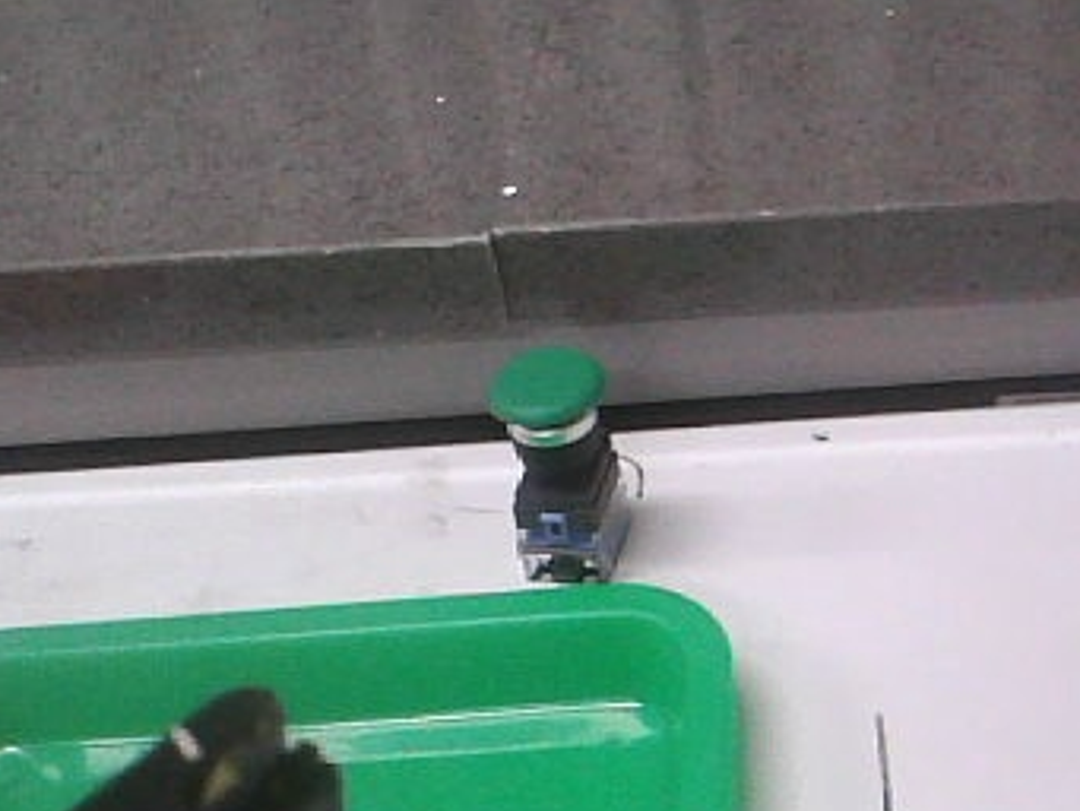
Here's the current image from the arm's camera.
**Tell me the width of the green button in the real world. Measure in cm. No need to be exact.**
~4cm

**Quick one: depth of the green tray? Measure in cm. No need to be exact.**
~47cm

